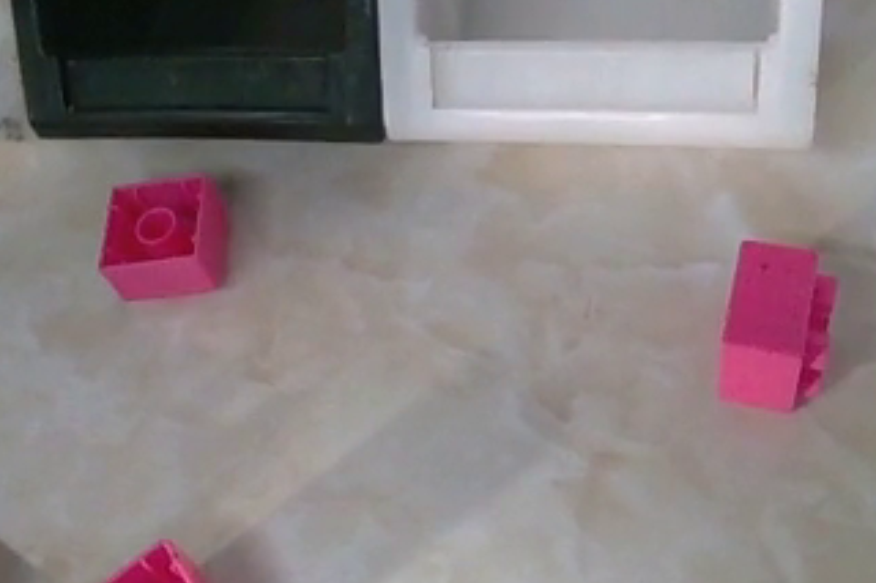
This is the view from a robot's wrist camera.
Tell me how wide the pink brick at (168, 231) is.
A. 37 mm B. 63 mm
A. 37 mm
